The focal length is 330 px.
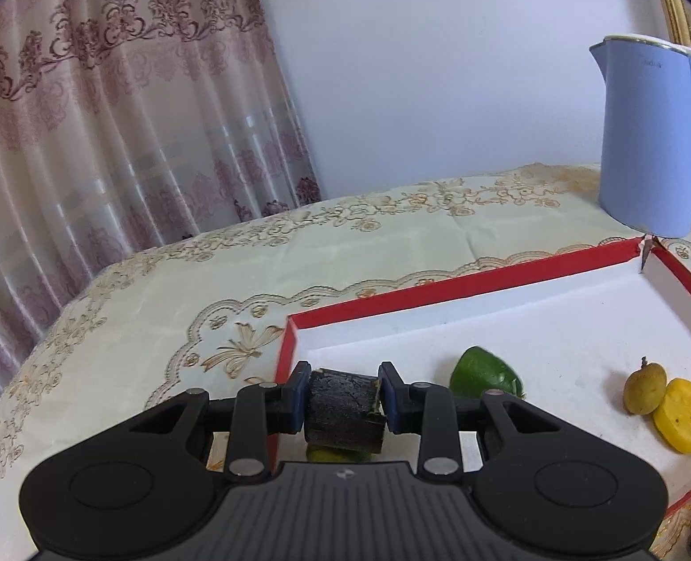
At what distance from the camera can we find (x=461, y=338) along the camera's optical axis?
0.220 m

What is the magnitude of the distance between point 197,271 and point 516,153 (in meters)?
0.967

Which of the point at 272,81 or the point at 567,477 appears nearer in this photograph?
the point at 567,477

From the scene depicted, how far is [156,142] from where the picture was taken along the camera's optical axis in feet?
2.367

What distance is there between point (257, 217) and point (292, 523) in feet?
3.776

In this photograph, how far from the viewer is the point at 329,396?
4.87 inches

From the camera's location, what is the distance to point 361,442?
121 millimetres

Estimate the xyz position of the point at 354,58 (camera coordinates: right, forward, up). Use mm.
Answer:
(28, 907, 724)

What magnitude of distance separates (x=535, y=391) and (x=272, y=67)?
1237 mm

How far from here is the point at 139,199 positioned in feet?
2.525

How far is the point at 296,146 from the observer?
3.834 feet

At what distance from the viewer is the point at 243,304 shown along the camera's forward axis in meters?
0.331

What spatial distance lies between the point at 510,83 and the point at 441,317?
91.3cm

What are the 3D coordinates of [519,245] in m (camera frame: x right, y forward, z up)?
(0.175, 0.301, 0.036)

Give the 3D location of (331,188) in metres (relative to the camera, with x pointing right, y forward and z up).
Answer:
(-0.054, 1.248, 0.356)

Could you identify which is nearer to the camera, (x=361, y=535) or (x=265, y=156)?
(x=361, y=535)

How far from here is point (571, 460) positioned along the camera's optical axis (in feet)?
0.168

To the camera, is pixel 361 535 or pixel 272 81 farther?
pixel 272 81

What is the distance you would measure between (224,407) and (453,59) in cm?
105.2

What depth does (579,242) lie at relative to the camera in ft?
0.921

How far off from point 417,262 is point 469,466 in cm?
21.1

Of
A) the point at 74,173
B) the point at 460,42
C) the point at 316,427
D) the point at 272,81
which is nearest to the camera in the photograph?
the point at 316,427

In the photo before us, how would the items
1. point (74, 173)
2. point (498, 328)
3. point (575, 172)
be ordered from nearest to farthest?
1. point (498, 328)
2. point (575, 172)
3. point (74, 173)
